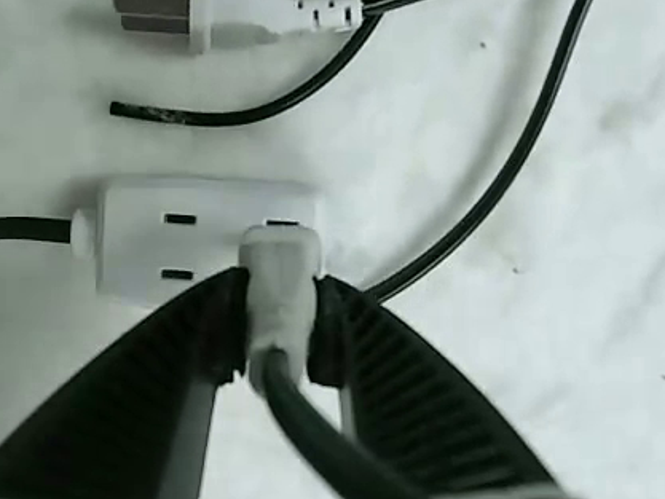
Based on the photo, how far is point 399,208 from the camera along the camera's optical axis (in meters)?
0.176

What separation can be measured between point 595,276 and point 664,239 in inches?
0.75

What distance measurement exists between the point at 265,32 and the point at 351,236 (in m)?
0.052

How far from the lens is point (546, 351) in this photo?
0.605ft

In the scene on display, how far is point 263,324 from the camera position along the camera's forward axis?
4.88 inches

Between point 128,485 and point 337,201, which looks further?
point 337,201

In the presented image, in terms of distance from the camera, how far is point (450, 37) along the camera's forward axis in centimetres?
17.2

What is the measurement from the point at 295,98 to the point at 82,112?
5.0 cm

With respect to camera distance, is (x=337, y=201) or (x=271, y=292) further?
(x=337, y=201)

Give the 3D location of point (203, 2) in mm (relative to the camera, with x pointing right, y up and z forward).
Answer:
(-27, 51, 146)

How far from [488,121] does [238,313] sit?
0.272ft

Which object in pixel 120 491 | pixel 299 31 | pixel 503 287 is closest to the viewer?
pixel 120 491

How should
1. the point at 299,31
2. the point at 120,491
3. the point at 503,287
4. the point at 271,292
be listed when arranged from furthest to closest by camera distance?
the point at 503,287
the point at 299,31
the point at 271,292
the point at 120,491

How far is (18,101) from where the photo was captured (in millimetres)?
164

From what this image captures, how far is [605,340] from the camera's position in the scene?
0.608 ft

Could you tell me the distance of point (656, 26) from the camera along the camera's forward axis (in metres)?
0.176

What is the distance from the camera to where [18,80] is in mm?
164

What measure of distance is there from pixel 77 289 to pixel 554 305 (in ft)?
0.380

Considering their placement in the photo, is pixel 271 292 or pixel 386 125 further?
pixel 386 125

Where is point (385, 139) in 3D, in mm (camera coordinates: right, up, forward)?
(13, 26, 174)

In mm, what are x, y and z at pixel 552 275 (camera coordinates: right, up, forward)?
(54, -6, 182)

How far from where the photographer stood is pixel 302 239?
0.138 m

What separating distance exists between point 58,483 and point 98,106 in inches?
4.11
